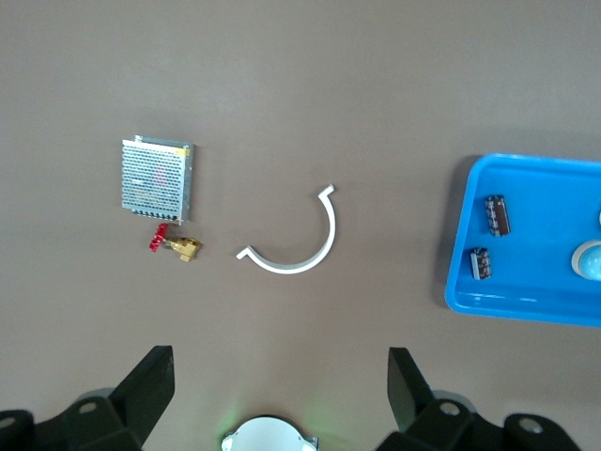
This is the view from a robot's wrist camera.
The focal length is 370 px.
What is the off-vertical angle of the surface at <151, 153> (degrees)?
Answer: 87
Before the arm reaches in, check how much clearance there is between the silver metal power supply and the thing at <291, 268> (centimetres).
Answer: 10.1
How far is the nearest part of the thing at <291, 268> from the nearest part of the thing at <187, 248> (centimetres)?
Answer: 6.6
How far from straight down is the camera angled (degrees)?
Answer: 15
